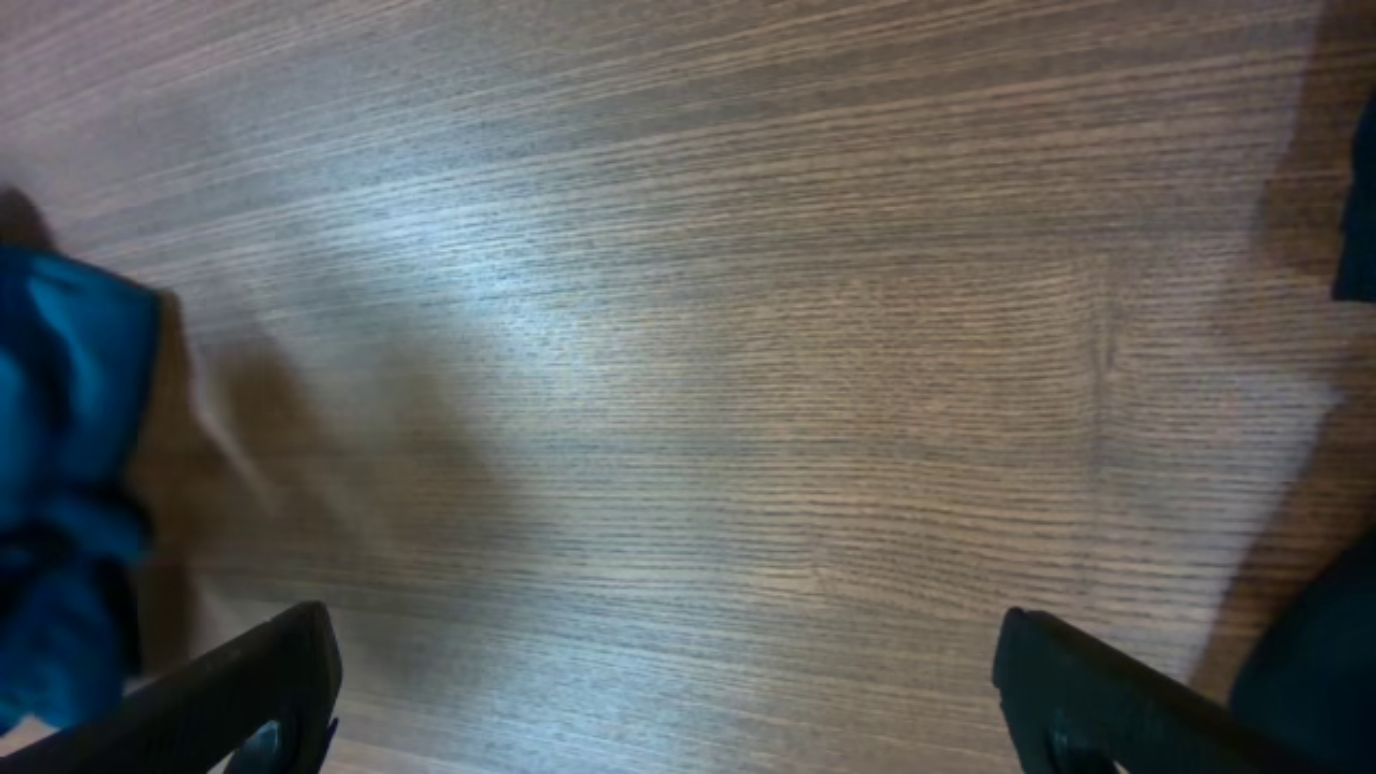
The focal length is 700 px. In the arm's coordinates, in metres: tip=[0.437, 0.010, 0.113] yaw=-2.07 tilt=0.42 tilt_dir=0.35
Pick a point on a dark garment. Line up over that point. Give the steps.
Dark garment: pixel (78, 319)
Spot straight below the gripper: (815, 440)
Offset right in the picture ≈ -0.308 m
Offset up in the picture ≈ 0.032 m
Picture right, in the arm's axes = (cos(yaw), sin(yaw)) = (cos(-2.07), sin(-2.07)) = (-0.479, -0.878)
Picture up, in the arm's axes = (-sin(yaw), cos(yaw)) = (0.878, -0.479)
Move = offset right × picture right + offset up × picture up = -0.308 × (-0.479, -0.878) + 0.032 × (0.878, -0.479) = (0.176, 0.255) m
New position = tip + move = (0.437, 0.010) + (0.176, 0.255) = (0.613, 0.265) m
Length of the move = √(0.176² + 0.255²) = 0.310 m
Already lined up (within 0.02 m)? 0.310 ≥ 0.02, so no
